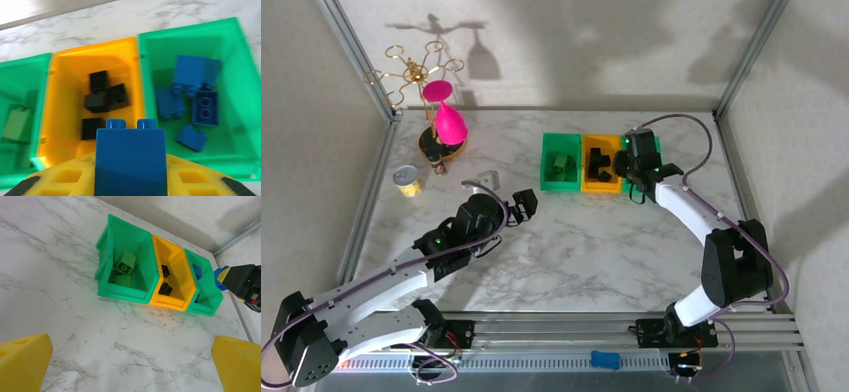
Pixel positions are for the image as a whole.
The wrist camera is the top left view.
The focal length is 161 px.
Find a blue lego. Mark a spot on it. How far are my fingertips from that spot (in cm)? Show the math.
Where the fingertips would meet: pixel (131, 161), depth ≈ 9.3 cm
Blue lego: pixel (131, 159), depth ≈ 7.2 cm
Forward = object depth - fingertip depth = 7.2 - 9.3 = -2.1 cm
Right of the fingertips ≈ 0.0 cm
Down from the fingertips ≈ -0.9 cm
Straight-line distance = sqrt(forward^2 + right^2 + down^2) = sqrt((-2.1)^2 + 0.0^2 + (-0.9)^2) = 2.3 cm
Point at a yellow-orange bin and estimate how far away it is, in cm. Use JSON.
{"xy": [65, 81], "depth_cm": 22.8}
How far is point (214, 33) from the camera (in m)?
0.194
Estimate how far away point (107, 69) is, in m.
0.257
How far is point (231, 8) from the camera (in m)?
0.285
